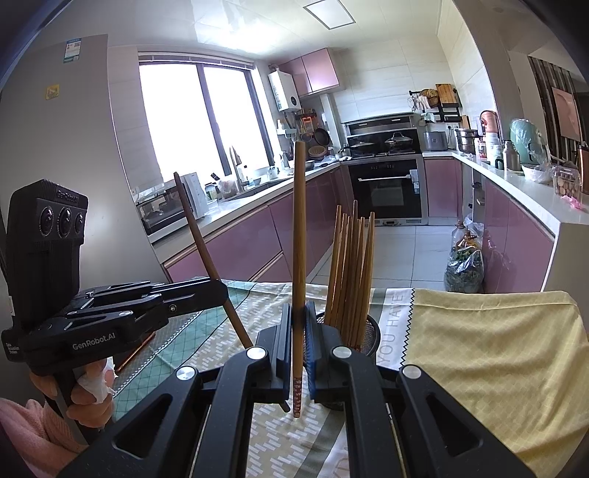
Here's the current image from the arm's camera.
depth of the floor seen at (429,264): 157.5 centimetres
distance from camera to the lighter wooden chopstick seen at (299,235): 10.0 centimetres
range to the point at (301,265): 10.5 centimetres
